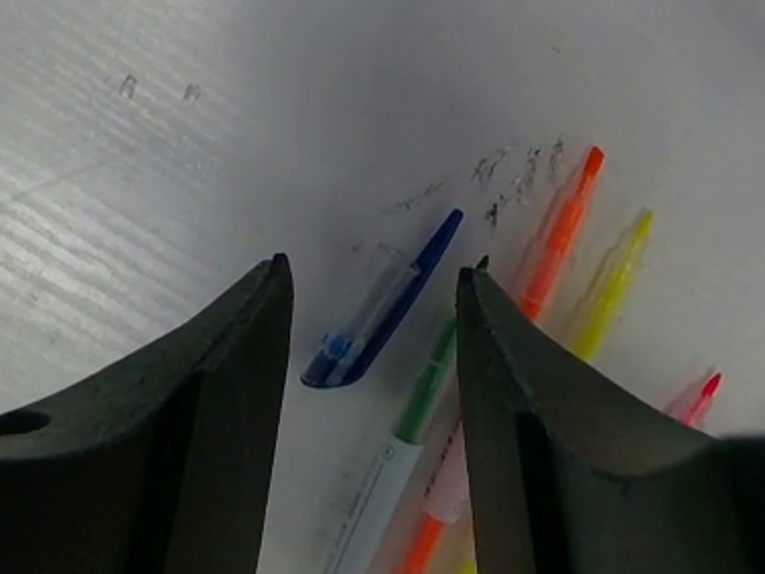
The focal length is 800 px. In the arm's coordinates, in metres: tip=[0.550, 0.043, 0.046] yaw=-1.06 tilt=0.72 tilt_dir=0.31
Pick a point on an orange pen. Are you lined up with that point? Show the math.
Orange pen: at (451, 495)
Where the gripper would land if lowered straight down: (357, 246)
Gap right in the picture ≈ 0.022 m
Gap up in the picture ≈ -0.061 m
Picture right, in the arm's axes = (cos(yaw), sin(yaw)) = (cos(-1.06), sin(-1.06)) = (0.489, -0.872)
Picture up, in the arm's axes = (-sin(yaw), cos(yaw)) = (0.872, 0.489)
Move = gap right × picture right + gap up × picture up = 0.022 × (0.489, -0.872) + (-0.061) × (0.872, 0.489) = (-0.042, -0.049) m
Target = tip + move = (0.550, 0.043) + (-0.042, -0.049) = (0.508, -0.006) m
Length of the move = √((-0.042)² + (-0.049)²) = 0.065 m
Lined up (within 0.02 m)? 0.065 ≥ 0.02, so no
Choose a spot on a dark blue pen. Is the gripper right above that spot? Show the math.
Dark blue pen: at (437, 244)
Where the gripper would land if lowered straight down: (357, 246)
Gap right in the picture ≈ 0.018 m
Gap up in the picture ≈ 0.000 m
Picture right, in the arm's axes = (cos(yaw), sin(yaw)) = (cos(-1.06), sin(-1.06)) = (0.489, -0.872)
Picture up, in the arm's axes = (-sin(yaw), cos(yaw)) = (0.872, 0.489)
Move = gap right × picture right + gap up × picture up = 0.018 × (0.489, -0.872) + 0.000 × (0.872, 0.489) = (0.009, -0.016) m
Target = tip + move = (0.550, 0.043) + (0.009, -0.016) = (0.559, 0.027) m
Length of the move = √(0.009² + (-0.016)²) = 0.018 m
Lined up (within 0.02 m)? 0.018 < 0.02, so yes
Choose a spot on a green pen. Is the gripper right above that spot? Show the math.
Green pen: at (364, 528)
Where the gripper would land if lowered straight down: (357, 246)
Gap right in the picture ≈ 0.002 m
Gap up in the picture ≈ -0.070 m
Picture right, in the arm's axes = (cos(yaw), sin(yaw)) = (cos(-1.06), sin(-1.06)) = (0.489, -0.872)
Picture up, in the arm's axes = (-sin(yaw), cos(yaw)) = (0.872, 0.489)
Move = gap right × picture right + gap up × picture up = 0.002 × (0.489, -0.872) + (-0.070) × (0.872, 0.489) = (-0.060, -0.036) m
Target = tip + move = (0.550, 0.043) + (-0.060, -0.036) = (0.490, 0.007) m
Length of the move = √((-0.060)² + (-0.036)²) = 0.070 m
Lined up (within 0.02 m)? 0.070 ≥ 0.02, so no
